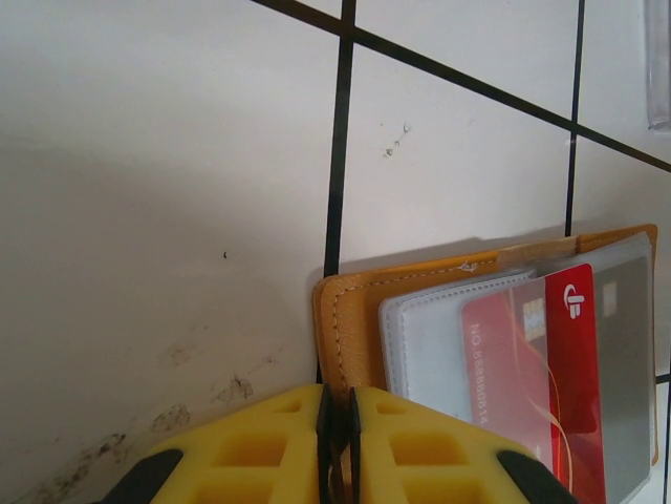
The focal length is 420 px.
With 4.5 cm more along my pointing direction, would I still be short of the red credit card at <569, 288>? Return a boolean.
false
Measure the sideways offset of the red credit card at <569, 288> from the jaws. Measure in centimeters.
right by 6.7
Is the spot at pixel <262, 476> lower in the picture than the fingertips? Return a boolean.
true
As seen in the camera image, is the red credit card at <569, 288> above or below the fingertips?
above
